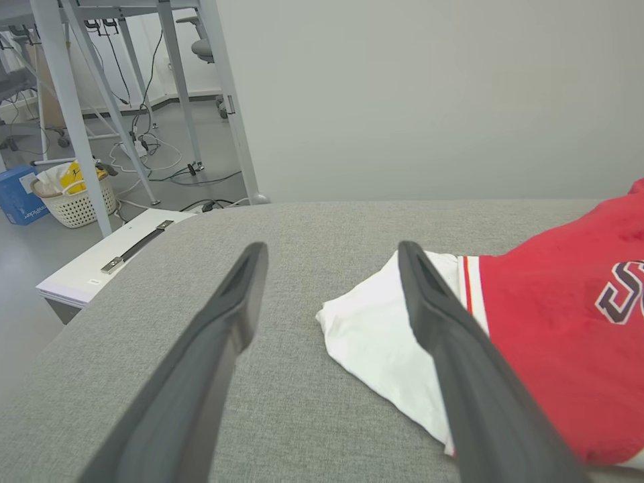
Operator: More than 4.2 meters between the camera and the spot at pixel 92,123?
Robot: nope
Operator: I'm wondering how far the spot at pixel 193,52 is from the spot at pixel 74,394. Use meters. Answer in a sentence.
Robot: The segment joining the spot at pixel 74,394 and the spot at pixel 193,52 has a length of 2.73 meters.
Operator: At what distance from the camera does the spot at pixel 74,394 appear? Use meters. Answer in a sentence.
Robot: The camera sees the spot at pixel 74,394 at a depth of 0.24 meters.
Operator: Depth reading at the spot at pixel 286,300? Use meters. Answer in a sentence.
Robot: The image puts the spot at pixel 286,300 at a depth of 0.28 meters.
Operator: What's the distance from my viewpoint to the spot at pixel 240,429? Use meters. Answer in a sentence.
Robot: The spot at pixel 240,429 sits 0.20 meters from the camera.
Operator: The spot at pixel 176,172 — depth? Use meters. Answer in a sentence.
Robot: The distance from the camera to the spot at pixel 176,172 is 1.60 meters.
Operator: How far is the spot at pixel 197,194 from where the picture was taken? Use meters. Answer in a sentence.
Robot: The image puts the spot at pixel 197,194 at a depth of 1.37 meters.
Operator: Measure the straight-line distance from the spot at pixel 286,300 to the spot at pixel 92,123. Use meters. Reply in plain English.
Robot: Straight-line distance, the spot at pixel 286,300 to the spot at pixel 92,123: 3.10 meters.
